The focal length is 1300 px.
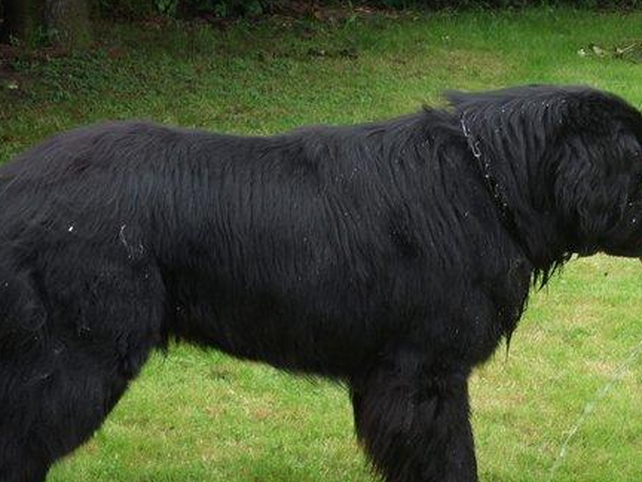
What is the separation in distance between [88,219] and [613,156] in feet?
6.33

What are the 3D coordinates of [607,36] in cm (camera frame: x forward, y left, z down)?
(1596, -350, -250)

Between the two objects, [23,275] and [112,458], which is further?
[112,458]

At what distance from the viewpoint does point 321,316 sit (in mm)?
4698

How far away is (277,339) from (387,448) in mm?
588

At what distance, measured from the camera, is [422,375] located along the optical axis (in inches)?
188

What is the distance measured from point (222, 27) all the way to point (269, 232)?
417 inches

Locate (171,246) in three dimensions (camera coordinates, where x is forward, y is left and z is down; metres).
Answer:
(4.54, 0.52, 0.02)

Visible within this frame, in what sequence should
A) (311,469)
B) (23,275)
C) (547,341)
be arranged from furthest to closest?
(547,341), (311,469), (23,275)

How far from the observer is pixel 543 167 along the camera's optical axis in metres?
4.81

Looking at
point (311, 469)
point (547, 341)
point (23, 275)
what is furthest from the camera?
point (547, 341)

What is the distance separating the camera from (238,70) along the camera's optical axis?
13166 millimetres

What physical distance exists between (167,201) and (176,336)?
1.72ft

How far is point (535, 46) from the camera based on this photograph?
1524cm

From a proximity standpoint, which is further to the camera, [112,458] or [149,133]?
[112,458]

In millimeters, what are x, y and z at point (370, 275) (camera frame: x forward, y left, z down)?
(4702, -180, 126)

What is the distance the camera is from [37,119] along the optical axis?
35.8ft

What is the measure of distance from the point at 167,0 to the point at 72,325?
10.6 meters

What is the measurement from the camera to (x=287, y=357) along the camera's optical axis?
15.8ft

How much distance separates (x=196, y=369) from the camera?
679 centimetres

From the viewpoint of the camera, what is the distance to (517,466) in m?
5.63

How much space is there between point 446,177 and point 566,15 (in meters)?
12.7
